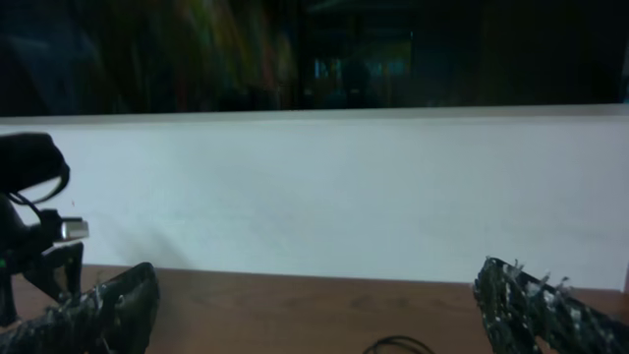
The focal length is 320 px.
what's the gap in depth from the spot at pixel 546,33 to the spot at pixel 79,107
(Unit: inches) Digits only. 6.6
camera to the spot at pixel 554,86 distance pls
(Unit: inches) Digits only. 28.0
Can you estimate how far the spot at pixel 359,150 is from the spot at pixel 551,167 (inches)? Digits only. 14.9
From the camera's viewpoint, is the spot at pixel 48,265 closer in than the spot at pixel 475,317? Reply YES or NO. YES
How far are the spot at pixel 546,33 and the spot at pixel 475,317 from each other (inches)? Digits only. 24.7
